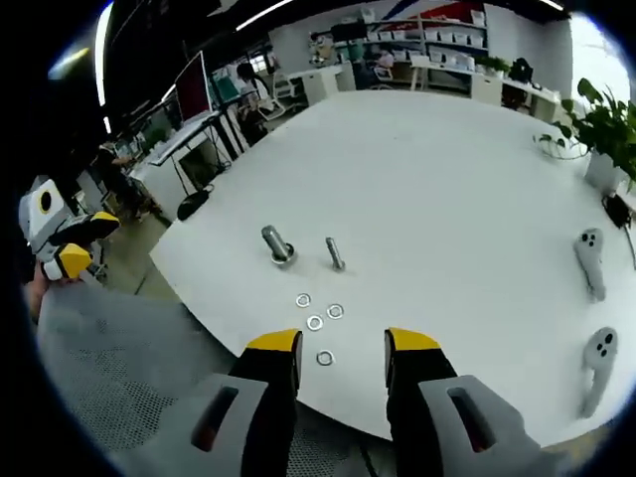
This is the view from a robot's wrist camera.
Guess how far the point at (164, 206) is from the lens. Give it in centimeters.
~158.4 cm
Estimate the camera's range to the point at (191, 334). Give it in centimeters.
~24.7 cm
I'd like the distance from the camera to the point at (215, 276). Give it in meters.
~0.309 m
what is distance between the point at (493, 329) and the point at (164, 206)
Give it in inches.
~94.1 in
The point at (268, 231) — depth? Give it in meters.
~0.248 m
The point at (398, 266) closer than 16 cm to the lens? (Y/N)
N
